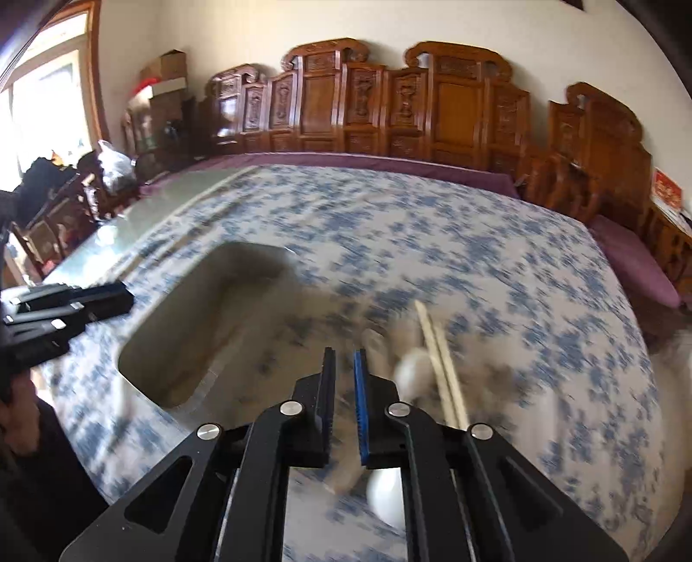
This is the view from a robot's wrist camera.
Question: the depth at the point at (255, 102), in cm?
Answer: 127.2 centimetres

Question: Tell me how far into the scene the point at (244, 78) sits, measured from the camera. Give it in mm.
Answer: 1202 millimetres

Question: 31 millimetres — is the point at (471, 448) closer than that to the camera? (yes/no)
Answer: no

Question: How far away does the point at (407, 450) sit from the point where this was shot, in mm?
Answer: 63 millimetres

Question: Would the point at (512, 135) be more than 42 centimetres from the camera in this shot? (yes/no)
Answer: yes

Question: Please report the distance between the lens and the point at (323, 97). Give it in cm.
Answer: 113.4 centimetres

